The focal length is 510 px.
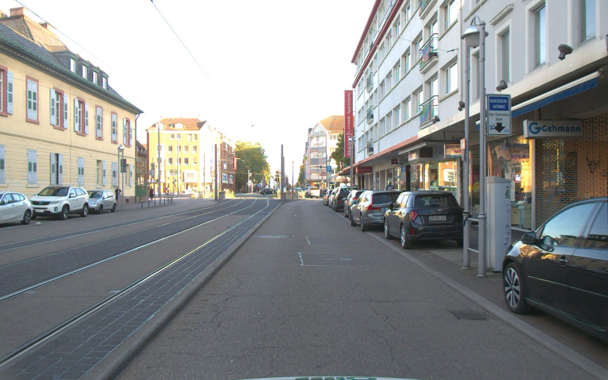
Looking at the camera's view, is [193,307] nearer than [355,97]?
Yes

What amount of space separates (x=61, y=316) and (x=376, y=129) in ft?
134

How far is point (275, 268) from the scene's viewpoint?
32.4 feet

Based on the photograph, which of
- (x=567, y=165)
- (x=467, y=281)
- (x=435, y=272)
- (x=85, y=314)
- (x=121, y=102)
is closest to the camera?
(x=85, y=314)

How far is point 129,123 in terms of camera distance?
163ft

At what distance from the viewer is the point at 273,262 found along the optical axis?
10.7 metres

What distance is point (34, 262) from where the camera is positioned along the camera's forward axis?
33.3 feet

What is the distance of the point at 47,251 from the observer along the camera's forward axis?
11984 millimetres

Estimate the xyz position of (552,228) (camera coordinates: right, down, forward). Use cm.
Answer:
(289, 47, 608)

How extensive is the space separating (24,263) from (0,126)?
21.7m

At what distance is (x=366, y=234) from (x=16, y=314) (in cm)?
1279

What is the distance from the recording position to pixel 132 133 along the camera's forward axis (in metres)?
50.3

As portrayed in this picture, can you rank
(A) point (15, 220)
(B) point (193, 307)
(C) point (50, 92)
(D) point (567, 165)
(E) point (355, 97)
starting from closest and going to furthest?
1. (B) point (193, 307)
2. (D) point (567, 165)
3. (A) point (15, 220)
4. (C) point (50, 92)
5. (E) point (355, 97)

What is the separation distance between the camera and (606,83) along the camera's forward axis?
10.1 metres

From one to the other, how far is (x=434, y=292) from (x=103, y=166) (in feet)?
131

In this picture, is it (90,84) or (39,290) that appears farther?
(90,84)

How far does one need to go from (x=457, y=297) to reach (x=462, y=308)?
2.22 ft

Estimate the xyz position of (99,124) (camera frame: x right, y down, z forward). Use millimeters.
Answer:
(-17118, -4891, 41802)

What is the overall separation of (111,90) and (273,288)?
4663 cm

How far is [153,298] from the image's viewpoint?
22.2 ft

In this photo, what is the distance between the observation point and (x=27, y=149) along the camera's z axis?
3079 centimetres

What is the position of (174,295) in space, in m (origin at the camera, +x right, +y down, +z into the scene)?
(-1.83, 1.41, 6.94)
